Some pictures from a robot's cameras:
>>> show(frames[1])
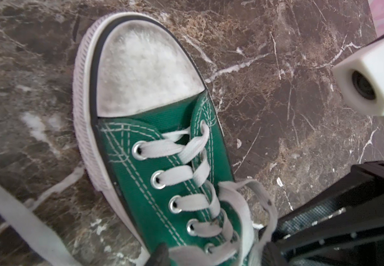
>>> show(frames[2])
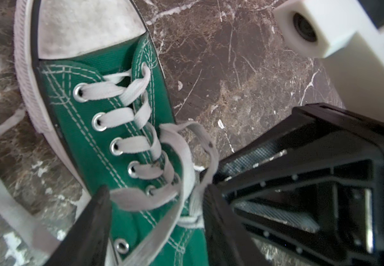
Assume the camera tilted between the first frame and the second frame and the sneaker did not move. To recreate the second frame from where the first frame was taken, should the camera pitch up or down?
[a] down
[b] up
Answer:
[a]
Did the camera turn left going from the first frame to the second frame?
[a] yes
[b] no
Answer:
[b]
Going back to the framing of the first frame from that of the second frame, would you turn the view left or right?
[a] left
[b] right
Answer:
[a]
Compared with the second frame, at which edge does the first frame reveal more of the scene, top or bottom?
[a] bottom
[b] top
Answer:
[b]
